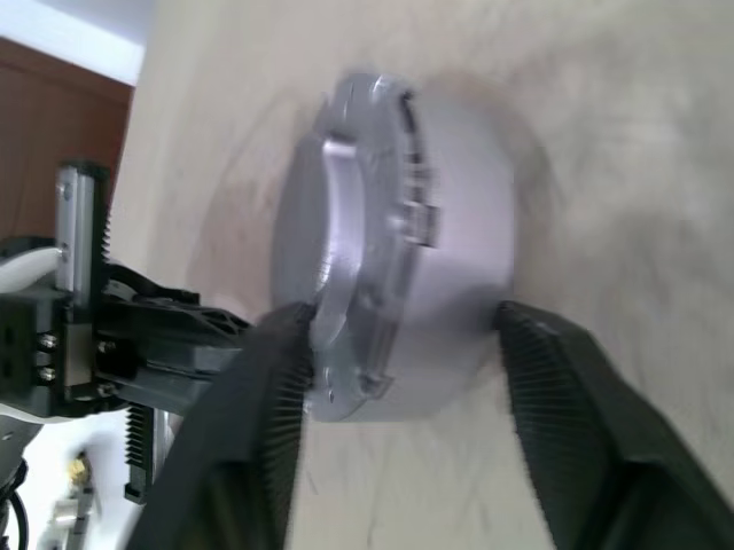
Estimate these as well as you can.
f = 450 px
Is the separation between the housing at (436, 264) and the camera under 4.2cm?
no
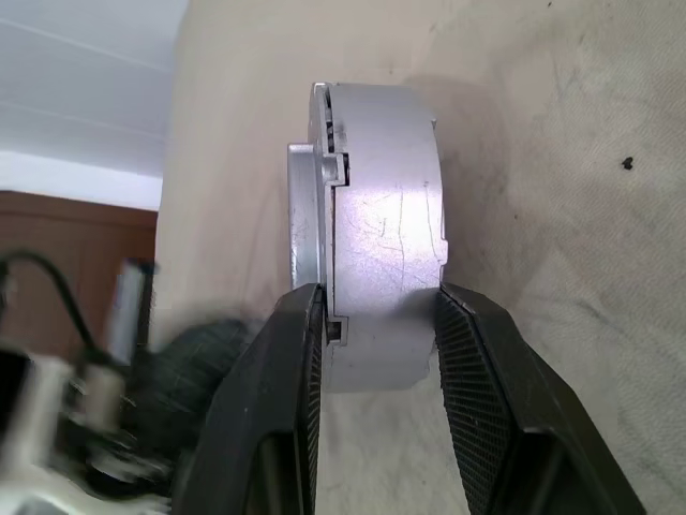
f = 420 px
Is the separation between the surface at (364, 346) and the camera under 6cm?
no
